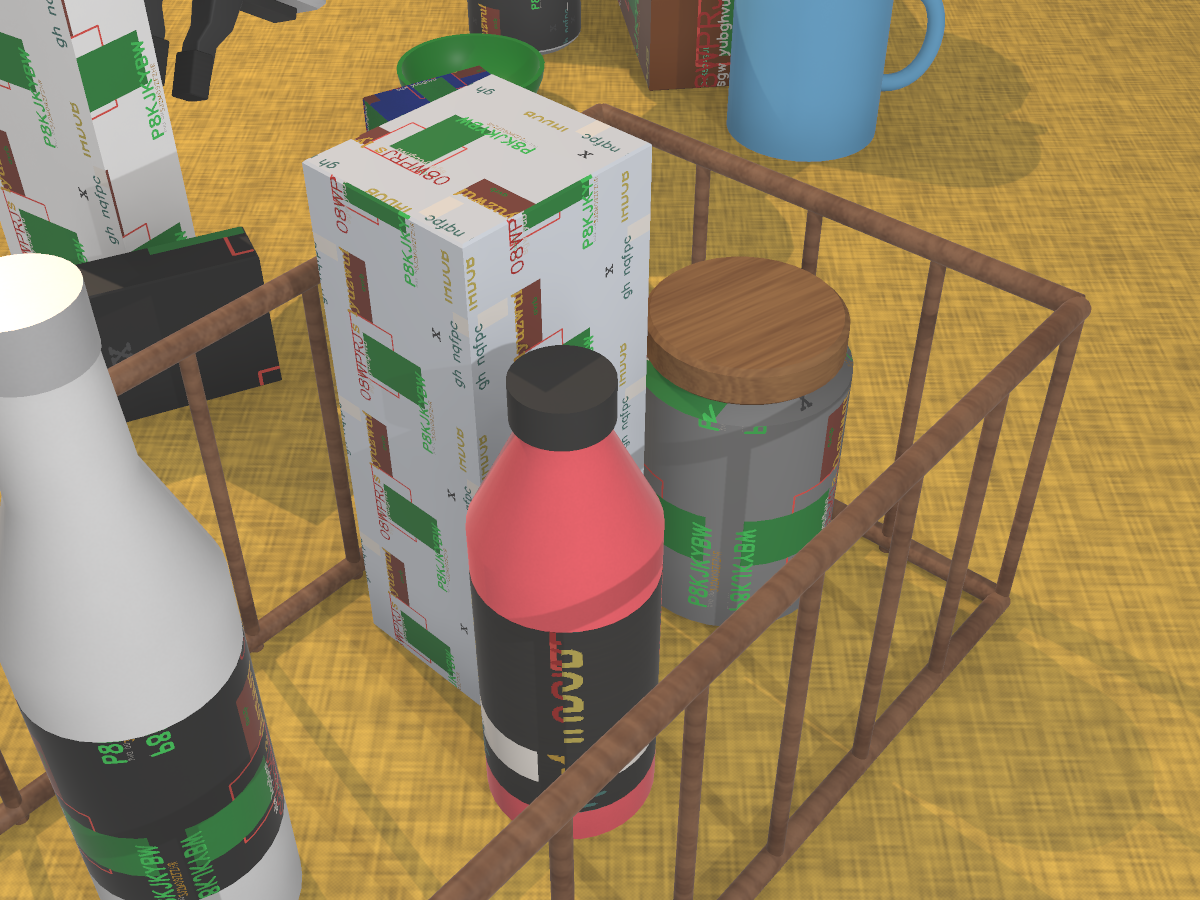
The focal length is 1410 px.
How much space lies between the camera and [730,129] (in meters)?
0.83

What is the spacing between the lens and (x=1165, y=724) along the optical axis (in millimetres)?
502

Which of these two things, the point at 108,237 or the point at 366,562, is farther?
the point at 108,237

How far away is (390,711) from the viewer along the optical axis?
0.51 m

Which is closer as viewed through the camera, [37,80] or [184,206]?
[37,80]

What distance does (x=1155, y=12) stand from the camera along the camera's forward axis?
96.3 cm

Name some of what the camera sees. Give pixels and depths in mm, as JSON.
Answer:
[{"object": "bottle", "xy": [564, 586], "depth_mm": 388}]

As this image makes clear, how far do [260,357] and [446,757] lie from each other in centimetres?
23.3

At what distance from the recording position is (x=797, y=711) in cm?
40.3

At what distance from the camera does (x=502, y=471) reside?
391mm

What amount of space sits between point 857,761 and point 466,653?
14.0 centimetres

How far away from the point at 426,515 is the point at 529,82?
42.1 centimetres

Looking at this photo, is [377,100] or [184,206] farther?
[377,100]

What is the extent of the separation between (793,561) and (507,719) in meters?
0.12

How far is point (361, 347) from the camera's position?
1.438ft

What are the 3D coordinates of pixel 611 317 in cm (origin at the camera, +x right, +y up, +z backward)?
(0.4, 4.2, -44.2)

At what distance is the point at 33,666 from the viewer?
34.0 cm

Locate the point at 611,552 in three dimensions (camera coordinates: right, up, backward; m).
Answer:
(0.003, -0.028, -0.389)
